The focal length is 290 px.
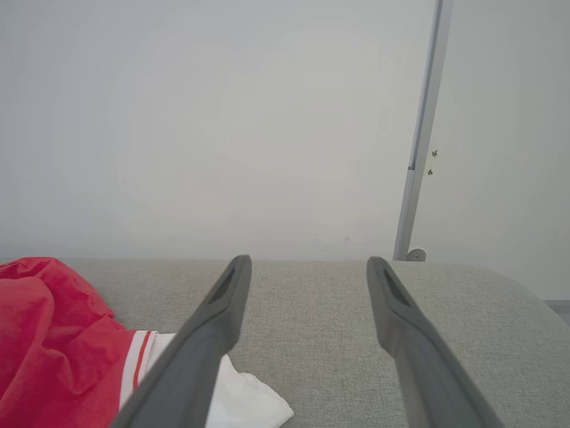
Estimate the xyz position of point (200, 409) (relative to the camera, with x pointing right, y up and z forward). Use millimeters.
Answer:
(-20, -46, 70)

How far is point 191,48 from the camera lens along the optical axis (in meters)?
0.465

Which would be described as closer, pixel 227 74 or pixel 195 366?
pixel 195 366

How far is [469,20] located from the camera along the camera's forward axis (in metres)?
0.477

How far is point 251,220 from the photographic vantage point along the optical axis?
0.581 metres

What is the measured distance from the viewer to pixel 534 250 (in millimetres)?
669

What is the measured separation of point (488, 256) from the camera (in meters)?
0.677

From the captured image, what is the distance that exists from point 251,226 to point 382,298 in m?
0.513

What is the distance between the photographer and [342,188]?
21.93 inches

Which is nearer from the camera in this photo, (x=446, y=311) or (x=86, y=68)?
(x=446, y=311)

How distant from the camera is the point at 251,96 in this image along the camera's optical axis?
49.5 centimetres

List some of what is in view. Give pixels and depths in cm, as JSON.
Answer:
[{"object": "thin metal post", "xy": [421, 137], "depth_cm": 54.6}, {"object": "garment", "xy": [27, 339], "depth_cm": 22.7}]

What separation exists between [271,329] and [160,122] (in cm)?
39.1

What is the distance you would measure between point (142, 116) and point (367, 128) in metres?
0.383

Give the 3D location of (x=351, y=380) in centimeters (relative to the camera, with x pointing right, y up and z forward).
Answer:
(5.8, -14.6, 25.4)

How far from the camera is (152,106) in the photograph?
1.638 ft

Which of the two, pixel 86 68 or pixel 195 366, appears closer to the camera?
pixel 195 366

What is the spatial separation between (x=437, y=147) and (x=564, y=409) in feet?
1.522
